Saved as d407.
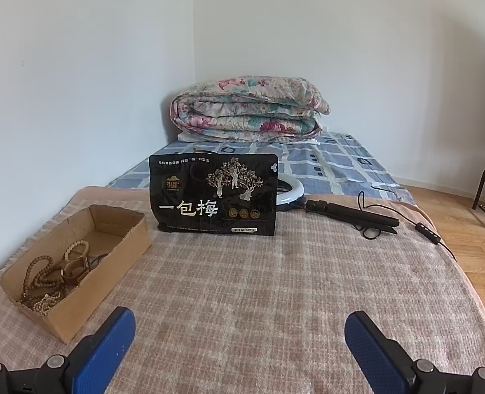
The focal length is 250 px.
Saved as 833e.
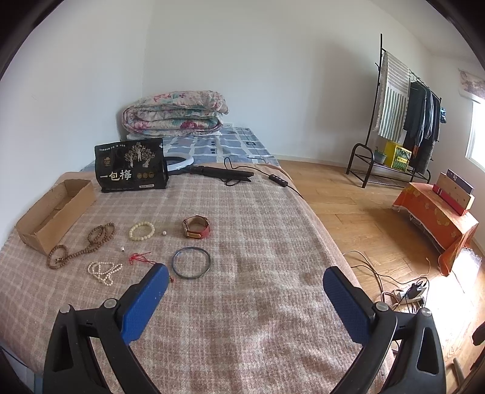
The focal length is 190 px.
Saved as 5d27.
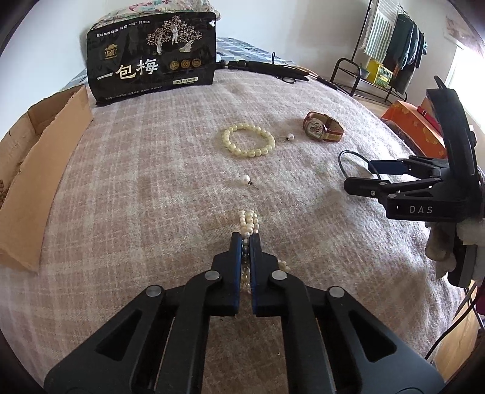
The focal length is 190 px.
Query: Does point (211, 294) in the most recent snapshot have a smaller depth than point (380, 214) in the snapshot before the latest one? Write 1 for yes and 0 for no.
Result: 1
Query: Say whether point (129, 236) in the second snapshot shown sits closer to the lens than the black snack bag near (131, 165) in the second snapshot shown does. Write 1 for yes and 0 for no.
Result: 1
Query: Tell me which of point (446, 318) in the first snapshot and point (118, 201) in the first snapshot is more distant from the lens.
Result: point (118, 201) in the first snapshot
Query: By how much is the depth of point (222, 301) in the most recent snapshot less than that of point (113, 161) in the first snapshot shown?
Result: 76.0 centimeters
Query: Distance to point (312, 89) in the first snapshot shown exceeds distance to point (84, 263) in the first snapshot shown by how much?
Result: approx. 70.4 centimeters
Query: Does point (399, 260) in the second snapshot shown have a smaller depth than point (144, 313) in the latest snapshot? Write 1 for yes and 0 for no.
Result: 0
